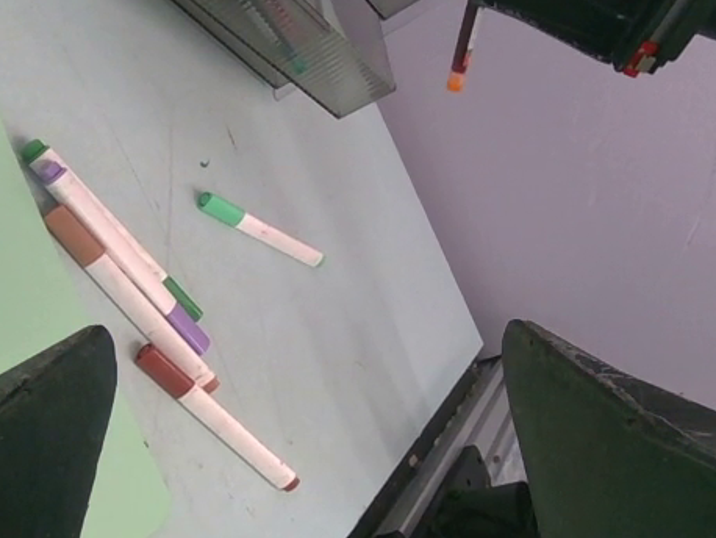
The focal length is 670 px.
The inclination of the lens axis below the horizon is 25°.
